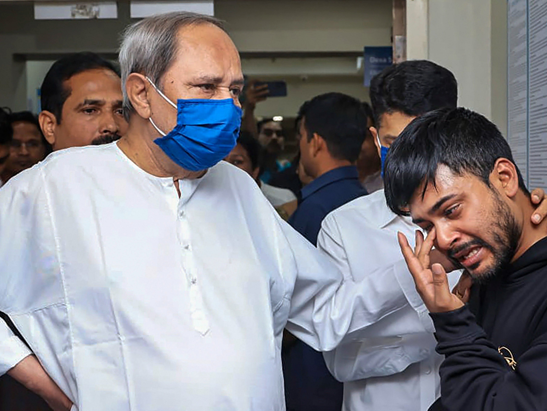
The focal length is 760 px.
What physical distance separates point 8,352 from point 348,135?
5.96 feet

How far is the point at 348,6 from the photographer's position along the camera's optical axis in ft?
21.7

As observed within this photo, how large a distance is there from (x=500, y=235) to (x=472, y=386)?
297 millimetres

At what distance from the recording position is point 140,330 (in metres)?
1.61

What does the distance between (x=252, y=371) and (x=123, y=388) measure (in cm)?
28

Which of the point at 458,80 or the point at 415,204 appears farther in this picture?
the point at 458,80

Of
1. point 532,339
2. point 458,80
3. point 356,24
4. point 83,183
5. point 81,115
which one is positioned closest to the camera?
point 532,339

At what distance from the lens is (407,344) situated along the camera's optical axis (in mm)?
2057

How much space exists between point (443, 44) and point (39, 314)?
7.18 ft

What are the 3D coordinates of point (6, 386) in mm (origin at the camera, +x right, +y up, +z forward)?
(-703, -475, 2000)

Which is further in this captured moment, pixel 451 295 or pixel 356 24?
pixel 356 24

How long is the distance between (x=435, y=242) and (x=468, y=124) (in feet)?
0.81

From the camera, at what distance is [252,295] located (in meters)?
1.76

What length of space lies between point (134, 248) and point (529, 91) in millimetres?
1527

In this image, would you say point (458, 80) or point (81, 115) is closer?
point (81, 115)

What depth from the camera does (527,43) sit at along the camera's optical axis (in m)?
2.57

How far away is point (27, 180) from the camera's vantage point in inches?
67.8

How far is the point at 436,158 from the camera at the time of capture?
150 cm

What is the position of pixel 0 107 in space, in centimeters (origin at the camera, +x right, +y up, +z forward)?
(-181, 65, 502)

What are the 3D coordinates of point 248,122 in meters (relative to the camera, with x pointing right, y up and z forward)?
(-0.16, 0.54, 4.97)

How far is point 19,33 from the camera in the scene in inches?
264

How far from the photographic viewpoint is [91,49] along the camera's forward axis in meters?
6.75

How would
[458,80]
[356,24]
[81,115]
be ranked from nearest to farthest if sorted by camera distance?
1. [81,115]
2. [458,80]
3. [356,24]
